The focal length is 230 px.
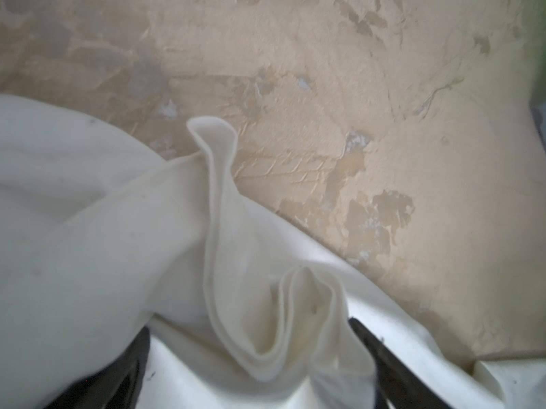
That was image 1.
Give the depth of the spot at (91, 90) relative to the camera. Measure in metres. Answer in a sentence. The distance from the camera to the spot at (91, 90) is 0.09 m.
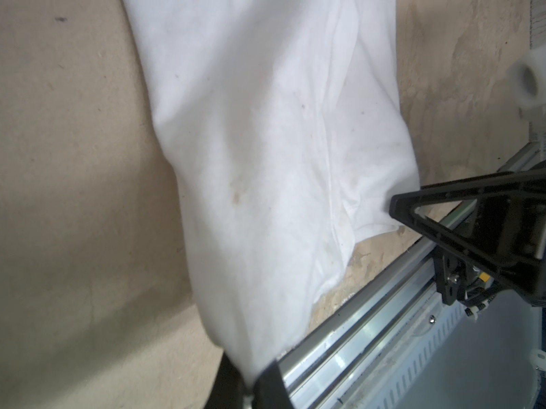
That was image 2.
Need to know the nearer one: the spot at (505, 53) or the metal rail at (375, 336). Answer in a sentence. Between the spot at (505, 53) and the metal rail at (375, 336), the one more in the foreground is the metal rail at (375, 336).
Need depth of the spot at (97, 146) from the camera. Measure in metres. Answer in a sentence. In this image, the depth of the spot at (97, 146) is roughly 0.09 m.
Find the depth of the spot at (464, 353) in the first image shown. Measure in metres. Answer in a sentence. Measured from the camera, the spot at (464, 353) in the first image shown is 0.20 m away.
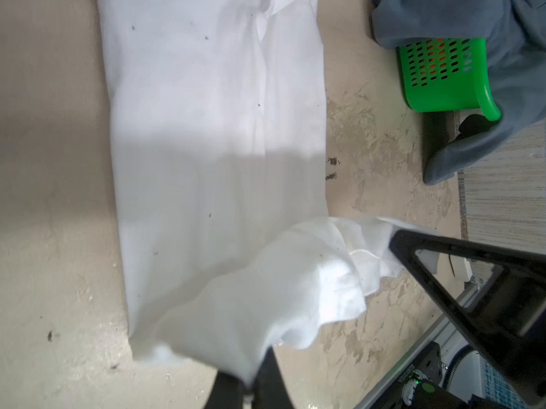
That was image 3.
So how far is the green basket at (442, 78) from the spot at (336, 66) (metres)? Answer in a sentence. The spot at (336, 66) lies at a distance from the green basket at (442, 78) of about 0.15 m.
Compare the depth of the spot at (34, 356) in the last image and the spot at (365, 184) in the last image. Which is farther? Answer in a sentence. Depth comparison of the spot at (34, 356) in the last image and the spot at (365, 184) in the last image: the farther is the spot at (365, 184) in the last image.
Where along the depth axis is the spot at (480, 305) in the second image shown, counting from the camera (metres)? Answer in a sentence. The camera sees the spot at (480, 305) in the second image shown at a depth of 0.36 m.
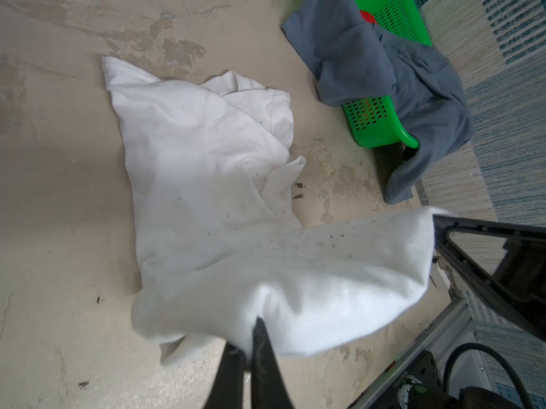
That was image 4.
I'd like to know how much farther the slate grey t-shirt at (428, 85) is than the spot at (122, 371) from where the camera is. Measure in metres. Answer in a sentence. Behind the spot at (122, 371), at a greater camera distance, sits the slate grey t-shirt at (428, 85), by 0.26 m.
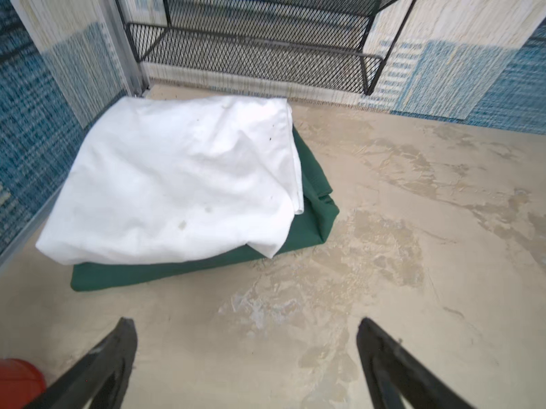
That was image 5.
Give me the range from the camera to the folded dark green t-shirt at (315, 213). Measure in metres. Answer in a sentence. In this image, the depth of the folded dark green t-shirt at (315, 213) is roughly 0.26 m.
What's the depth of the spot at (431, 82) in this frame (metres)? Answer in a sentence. The estimated depth of the spot at (431, 82) from the camera is 0.43 m.
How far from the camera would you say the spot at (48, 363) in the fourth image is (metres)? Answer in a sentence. From where the picture was taken, the spot at (48, 363) in the fourth image is about 0.18 m away.
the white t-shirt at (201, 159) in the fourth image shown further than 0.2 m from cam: Yes.
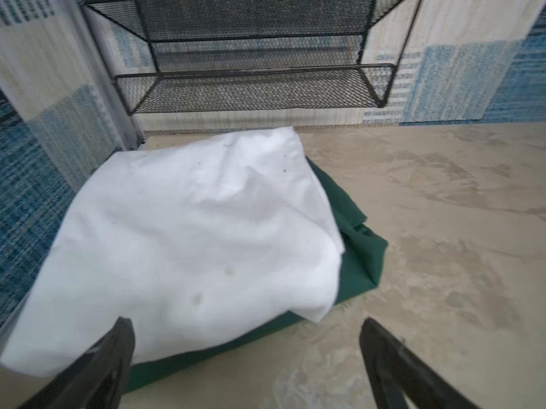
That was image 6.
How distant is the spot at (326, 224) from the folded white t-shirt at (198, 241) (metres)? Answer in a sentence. Going straight from the folded white t-shirt at (198, 241) to the spot at (326, 224) covers 0.10 m.
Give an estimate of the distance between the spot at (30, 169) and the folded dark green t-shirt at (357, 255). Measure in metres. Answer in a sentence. The spot at (30, 169) and the folded dark green t-shirt at (357, 255) sit about 0.39 m from each other.
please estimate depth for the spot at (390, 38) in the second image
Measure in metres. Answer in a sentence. The spot at (390, 38) in the second image has a depth from the camera of 0.19 m.
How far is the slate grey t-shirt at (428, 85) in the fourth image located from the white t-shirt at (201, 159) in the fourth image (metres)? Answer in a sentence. A string stretched from the slate grey t-shirt at (428, 85) in the fourth image to the white t-shirt at (201, 159) in the fourth image would measure 0.46 m.
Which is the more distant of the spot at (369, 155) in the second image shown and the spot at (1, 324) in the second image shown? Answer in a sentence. Measured from the camera, the farther of the spot at (369, 155) in the second image shown and the spot at (1, 324) in the second image shown is the spot at (369, 155) in the second image shown.
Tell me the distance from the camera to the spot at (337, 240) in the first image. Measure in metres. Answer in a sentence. The spot at (337, 240) in the first image is at a depth of 0.15 m.
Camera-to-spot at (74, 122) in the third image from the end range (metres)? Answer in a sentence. From where the picture was taken, the spot at (74, 122) in the third image from the end is about 0.22 m away.
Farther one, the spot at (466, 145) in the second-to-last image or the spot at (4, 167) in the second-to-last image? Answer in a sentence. Seen from the camera, of the spot at (466, 145) in the second-to-last image and the spot at (4, 167) in the second-to-last image the further one is the spot at (466, 145) in the second-to-last image.
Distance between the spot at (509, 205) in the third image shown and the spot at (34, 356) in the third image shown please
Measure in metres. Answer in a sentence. Taking depth into account, the spot at (509, 205) in the third image shown and the spot at (34, 356) in the third image shown are 0.71 m apart.
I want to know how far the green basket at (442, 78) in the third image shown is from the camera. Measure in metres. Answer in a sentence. The distance between the lens and the green basket at (442, 78) in the third image shown is 0.32 m.
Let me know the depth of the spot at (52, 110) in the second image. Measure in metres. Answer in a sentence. The camera depth at the spot at (52, 110) in the second image is 0.08 m.
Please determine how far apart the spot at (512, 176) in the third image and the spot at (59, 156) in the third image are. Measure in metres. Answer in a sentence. Measured point to point, the spot at (512, 176) in the third image and the spot at (59, 156) in the third image are 0.68 m apart.
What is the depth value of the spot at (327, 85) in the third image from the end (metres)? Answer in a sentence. The range from the camera to the spot at (327, 85) in the third image from the end is 0.42 m.
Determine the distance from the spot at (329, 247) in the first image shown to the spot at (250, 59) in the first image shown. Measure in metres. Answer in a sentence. The spot at (250, 59) in the first image shown lies at a distance from the spot at (329, 247) in the first image shown of about 0.11 m.
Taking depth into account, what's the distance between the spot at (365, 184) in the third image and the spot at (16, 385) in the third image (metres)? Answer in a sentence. A straight line from the spot at (365, 184) in the third image to the spot at (16, 385) in the third image would be 0.37 m long.
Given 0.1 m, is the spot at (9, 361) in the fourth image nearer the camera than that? No.
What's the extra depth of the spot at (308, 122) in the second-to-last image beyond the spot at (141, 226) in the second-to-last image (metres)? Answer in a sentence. The depth offset of the spot at (308, 122) in the second-to-last image relative to the spot at (141, 226) in the second-to-last image is 0.22 m.
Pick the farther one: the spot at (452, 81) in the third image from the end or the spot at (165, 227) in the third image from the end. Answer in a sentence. Given the spot at (452, 81) in the third image from the end and the spot at (165, 227) in the third image from the end, the farther one from the lens is the spot at (452, 81) in the third image from the end.
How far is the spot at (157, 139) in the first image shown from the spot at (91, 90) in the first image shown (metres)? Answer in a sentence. Going straight from the spot at (157, 139) in the first image shown to the spot at (91, 90) in the first image shown covers 0.03 m.
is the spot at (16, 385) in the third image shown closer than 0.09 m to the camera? No.
